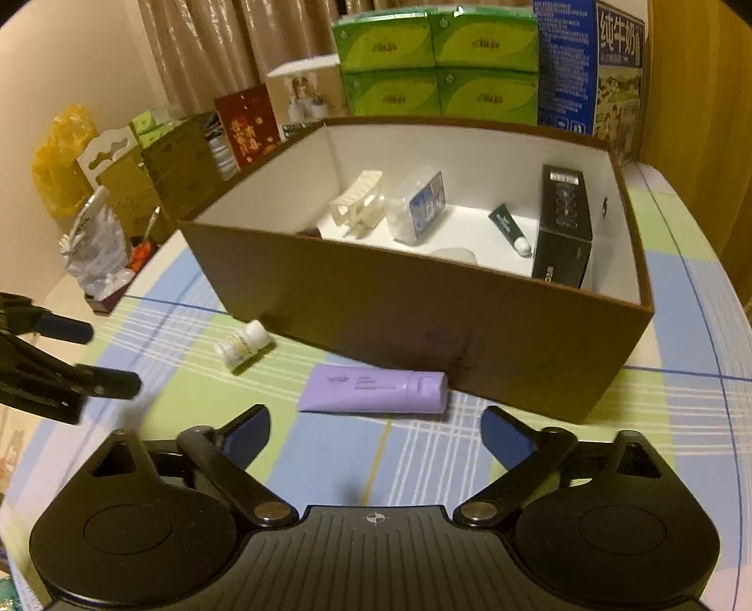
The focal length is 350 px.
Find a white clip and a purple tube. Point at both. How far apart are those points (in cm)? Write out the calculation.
White clip: pixel (356, 205), depth ~ 36.9 cm
Purple tube: pixel (373, 389), depth ~ 24.2 cm
Difference across the image ~ 17.7 cm
Depth difference = 36.9 - 24.2 = 12.7 cm
Distance = sqrt(difference across the image**2 + depth difference**2) = sqrt(17.7**2 + 12.7**2) = 21.8 cm
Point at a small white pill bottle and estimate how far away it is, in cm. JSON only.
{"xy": [242, 347], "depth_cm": 28.8}
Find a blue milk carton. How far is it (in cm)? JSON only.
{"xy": [592, 61], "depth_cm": 27.0}
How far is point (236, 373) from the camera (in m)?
0.295
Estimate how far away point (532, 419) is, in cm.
22.6
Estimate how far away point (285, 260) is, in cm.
22.3
